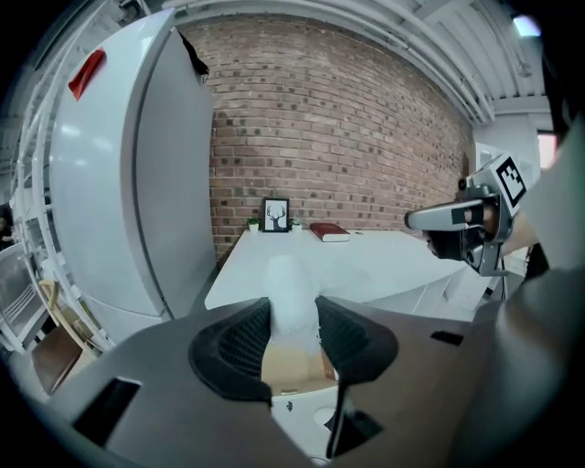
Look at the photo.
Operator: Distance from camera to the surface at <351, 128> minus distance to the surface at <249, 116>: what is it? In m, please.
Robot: 0.109 metres
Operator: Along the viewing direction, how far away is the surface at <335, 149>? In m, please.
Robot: 0.772 metres
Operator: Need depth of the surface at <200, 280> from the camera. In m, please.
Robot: 0.564 metres
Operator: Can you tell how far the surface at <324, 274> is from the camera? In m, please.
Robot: 0.428 metres
